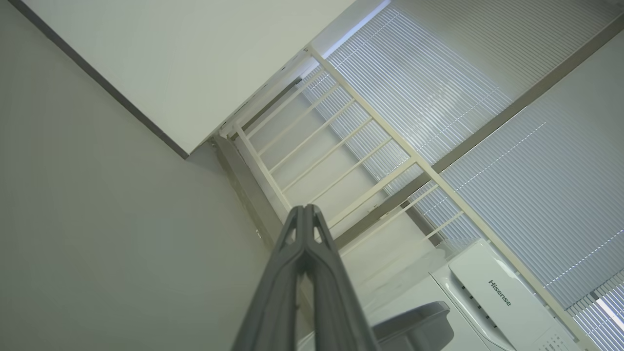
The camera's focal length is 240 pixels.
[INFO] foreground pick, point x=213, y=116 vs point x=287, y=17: point x=287, y=17
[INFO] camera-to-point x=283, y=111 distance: 60.6 inches
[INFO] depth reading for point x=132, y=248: 28.5 inches
